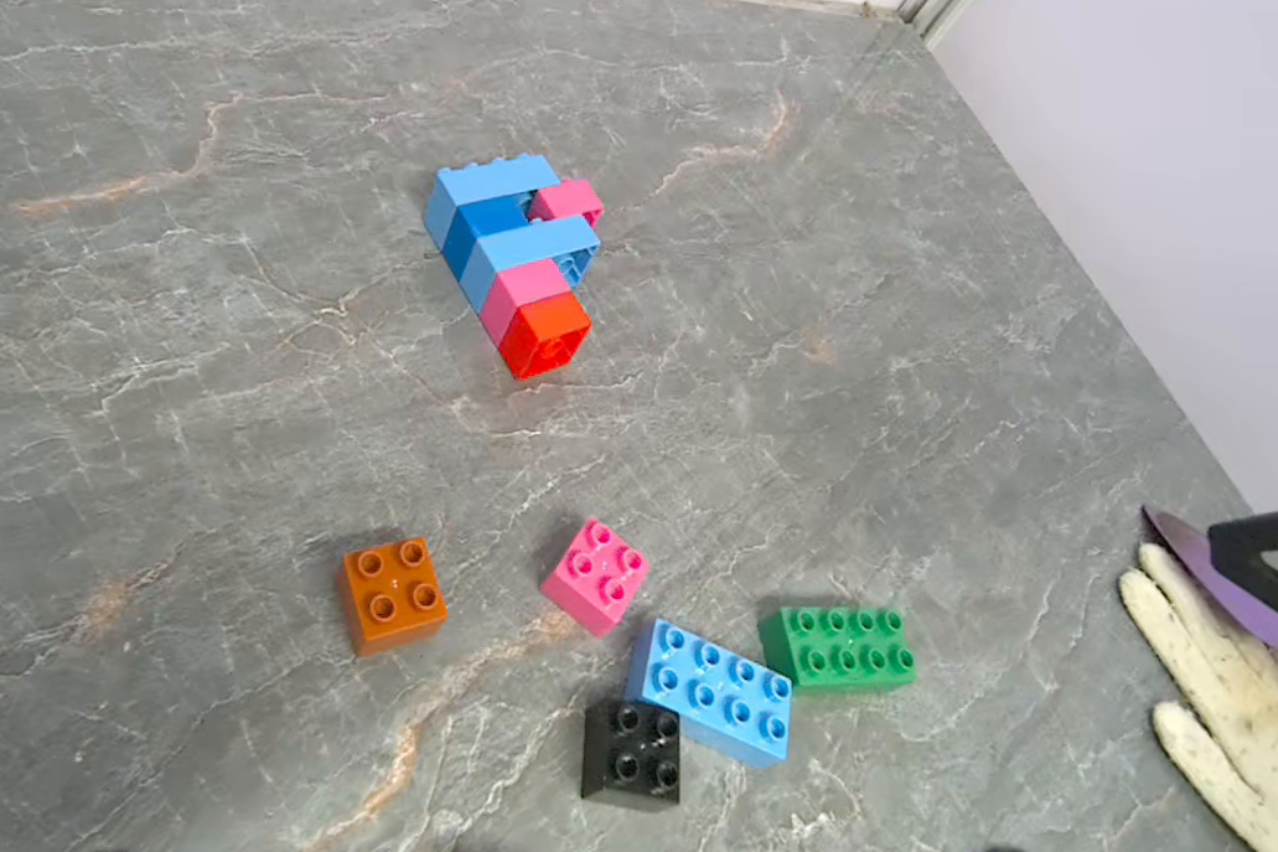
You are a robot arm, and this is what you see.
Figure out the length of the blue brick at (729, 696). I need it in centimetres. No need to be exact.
around 7 centimetres
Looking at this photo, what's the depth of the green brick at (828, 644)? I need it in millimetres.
around 363 millimetres
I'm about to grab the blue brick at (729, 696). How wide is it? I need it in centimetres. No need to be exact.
around 4 centimetres
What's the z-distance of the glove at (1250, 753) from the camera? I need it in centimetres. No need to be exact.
around 44 centimetres
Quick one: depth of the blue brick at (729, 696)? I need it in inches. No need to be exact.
around 13 inches
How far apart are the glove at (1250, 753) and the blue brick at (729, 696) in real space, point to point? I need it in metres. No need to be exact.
around 0.33 metres
